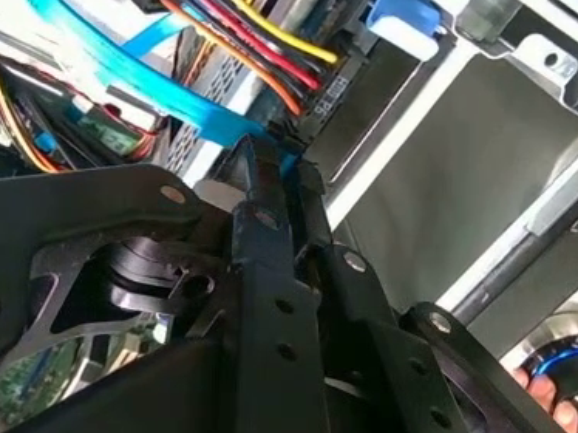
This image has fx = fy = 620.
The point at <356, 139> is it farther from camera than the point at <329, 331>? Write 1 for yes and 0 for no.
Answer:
1
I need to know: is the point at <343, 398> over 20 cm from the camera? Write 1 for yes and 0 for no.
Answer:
0
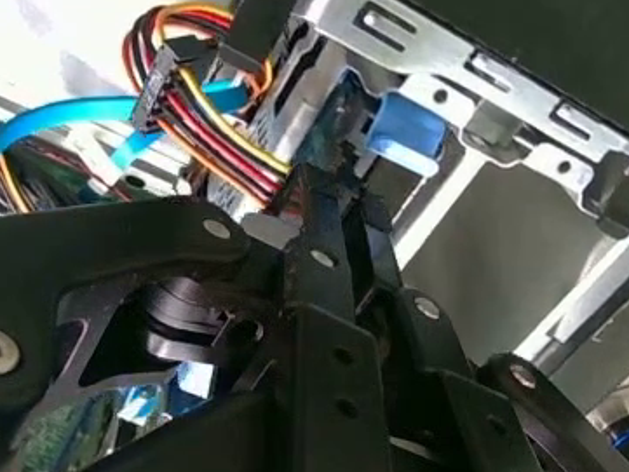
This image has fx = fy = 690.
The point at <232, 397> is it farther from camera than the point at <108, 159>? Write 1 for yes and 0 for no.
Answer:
0
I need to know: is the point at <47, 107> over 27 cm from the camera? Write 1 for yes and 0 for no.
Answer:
0
